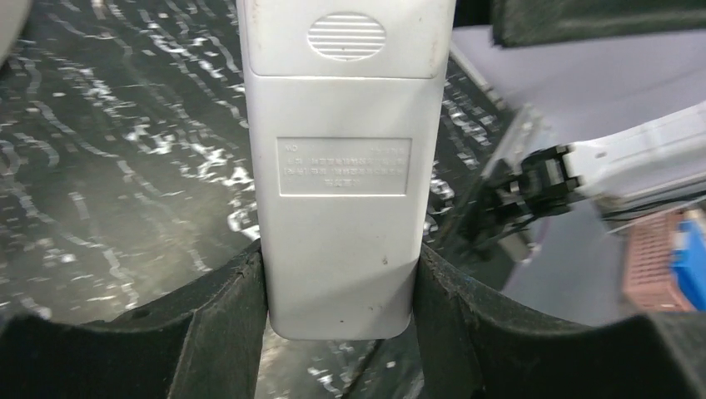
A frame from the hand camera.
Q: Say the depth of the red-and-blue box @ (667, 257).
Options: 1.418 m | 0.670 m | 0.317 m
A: 0.670 m
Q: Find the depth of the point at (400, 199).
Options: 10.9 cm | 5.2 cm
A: 10.9 cm
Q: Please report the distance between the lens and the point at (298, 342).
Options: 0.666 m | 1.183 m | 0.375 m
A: 0.375 m
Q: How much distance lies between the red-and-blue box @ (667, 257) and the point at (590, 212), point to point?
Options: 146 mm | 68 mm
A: 146 mm
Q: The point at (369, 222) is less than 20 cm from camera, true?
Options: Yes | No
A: Yes
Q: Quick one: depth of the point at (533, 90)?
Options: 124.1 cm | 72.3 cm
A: 72.3 cm
